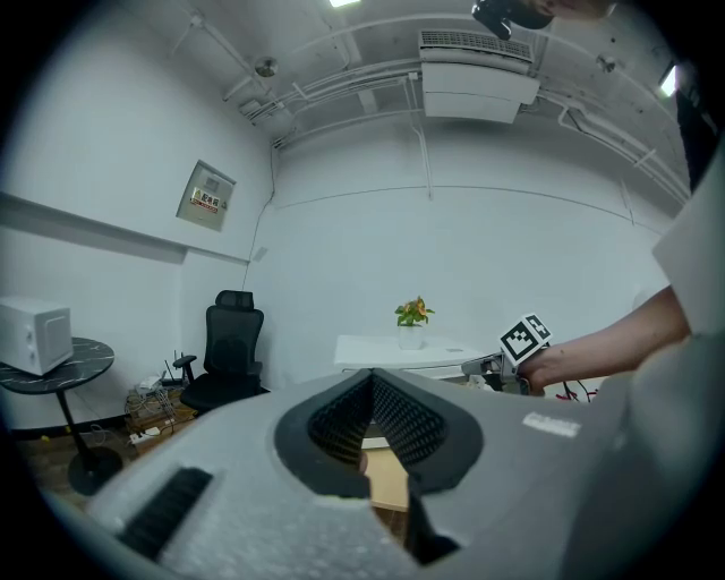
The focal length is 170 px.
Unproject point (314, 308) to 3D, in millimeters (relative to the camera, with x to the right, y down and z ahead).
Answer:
(-457, 188, 1438)

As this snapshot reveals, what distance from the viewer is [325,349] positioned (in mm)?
1382

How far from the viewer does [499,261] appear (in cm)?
106.1

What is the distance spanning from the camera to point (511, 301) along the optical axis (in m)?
1.014

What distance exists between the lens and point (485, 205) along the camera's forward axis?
110.9 cm

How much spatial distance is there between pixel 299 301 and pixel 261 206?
3.895ft

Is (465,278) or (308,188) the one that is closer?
(465,278)

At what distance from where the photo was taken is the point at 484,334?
1058mm

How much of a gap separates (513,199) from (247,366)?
2.552m

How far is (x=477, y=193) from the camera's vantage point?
3.715ft

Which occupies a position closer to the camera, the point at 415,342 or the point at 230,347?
the point at 415,342

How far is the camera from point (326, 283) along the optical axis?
4.671 feet

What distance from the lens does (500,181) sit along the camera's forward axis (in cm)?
107.6

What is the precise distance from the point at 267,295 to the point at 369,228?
1.209 metres

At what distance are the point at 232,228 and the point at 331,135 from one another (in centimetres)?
148.2

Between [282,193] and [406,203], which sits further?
[282,193]

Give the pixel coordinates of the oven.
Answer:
(34, 338)

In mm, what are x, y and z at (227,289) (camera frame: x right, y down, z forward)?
(-1343, 23, 1374)
